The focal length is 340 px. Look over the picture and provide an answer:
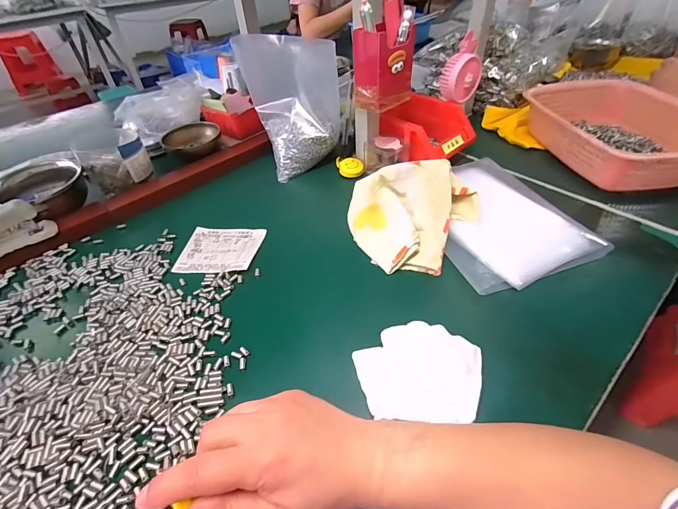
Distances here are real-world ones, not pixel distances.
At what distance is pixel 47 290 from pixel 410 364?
18.10 inches

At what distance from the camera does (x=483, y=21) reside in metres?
0.614

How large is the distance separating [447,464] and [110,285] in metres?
0.438

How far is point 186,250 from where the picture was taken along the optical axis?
1.587 ft

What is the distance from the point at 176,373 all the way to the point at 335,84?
442 millimetres

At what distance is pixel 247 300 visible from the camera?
1.342ft

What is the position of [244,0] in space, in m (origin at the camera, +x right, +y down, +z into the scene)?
(-0.171, -0.458, 0.618)

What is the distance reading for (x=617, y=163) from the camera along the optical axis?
0.459 m

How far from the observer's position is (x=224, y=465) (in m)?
0.196

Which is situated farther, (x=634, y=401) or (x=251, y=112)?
(x=634, y=401)

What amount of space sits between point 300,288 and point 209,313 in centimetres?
10.8

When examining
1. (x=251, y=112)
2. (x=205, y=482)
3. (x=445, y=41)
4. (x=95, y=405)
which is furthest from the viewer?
(x=445, y=41)

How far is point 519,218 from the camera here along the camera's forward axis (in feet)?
1.521

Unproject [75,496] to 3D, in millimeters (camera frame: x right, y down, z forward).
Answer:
(-213, 196, 277)

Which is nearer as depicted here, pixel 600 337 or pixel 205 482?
pixel 205 482

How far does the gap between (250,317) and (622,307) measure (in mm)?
404

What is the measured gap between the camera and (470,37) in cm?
55.6

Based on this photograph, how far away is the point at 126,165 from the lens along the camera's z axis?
1.806 feet

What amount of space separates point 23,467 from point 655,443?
143.2 cm

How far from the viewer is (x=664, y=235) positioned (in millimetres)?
444

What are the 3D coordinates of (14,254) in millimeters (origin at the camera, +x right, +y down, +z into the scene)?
(-444, 0, 469)

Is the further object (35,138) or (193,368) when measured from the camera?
(35,138)

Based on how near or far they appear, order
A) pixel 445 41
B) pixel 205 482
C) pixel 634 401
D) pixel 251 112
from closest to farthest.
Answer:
1. pixel 205 482
2. pixel 251 112
3. pixel 445 41
4. pixel 634 401
